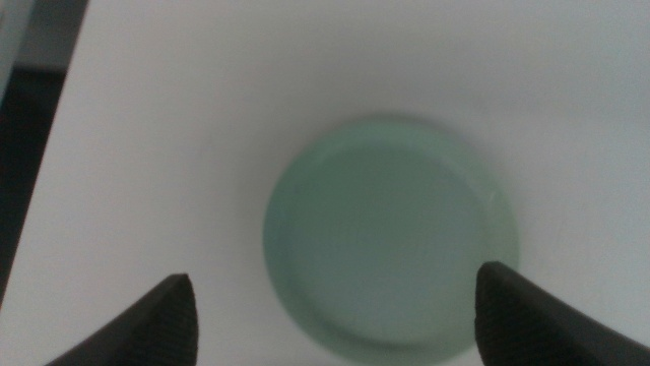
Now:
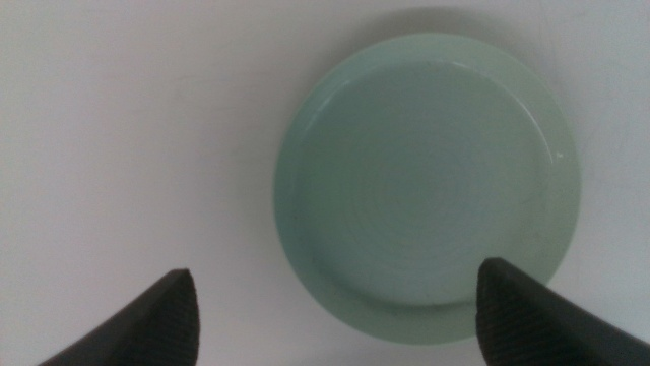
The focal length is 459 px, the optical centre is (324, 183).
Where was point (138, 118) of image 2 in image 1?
[165, 157]
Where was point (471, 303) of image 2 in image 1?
[411, 353]
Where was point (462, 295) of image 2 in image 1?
[404, 344]
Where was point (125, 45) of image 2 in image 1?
[170, 106]
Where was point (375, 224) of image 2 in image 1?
[335, 267]
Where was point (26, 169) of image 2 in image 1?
[68, 181]
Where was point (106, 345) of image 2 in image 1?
on the gripper
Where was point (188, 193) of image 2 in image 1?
[188, 219]
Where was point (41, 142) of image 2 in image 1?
[86, 163]
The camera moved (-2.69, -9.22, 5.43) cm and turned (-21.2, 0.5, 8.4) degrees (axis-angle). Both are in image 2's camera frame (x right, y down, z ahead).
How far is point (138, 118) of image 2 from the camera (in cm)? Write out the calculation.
In image 1: (165, 157)
Lens distortion: small
Corrected for the turn = (165, 157) rotated by (21.2, -0.5, -8.4) degrees = (131, 2)
Shift in y = 2 - 118 = -116 px
Pixels from centre = 2 - 183 = -181 px
Depth = (focal length · move down - pixels from centre · move ahead) / shift = (459 · (-9.22) - (-181) · 5.43) / (-116) = (-4231.98 - (-982.83)) / (-116) = -3249.15 / (-116) = 28.0 cm
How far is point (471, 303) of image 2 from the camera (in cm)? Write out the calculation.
In image 1: (411, 353)
Lens distortion: small
Corrected for the turn = (411, 353) rotated by (21.2, -0.5, -8.4) degrees = (412, 163)
Shift in y = 163 - 303 = -140 px
Pixels from centre = 163 - 183 = -20 px
Depth = (focal length · move down - pixels from centre · move ahead) / shift = (459 · (-9.22) - (-20) · 5.43) / (-140) = (-4231.98 - (-108.6)) / (-140) = -4123.38 / (-140) = 29.5 cm
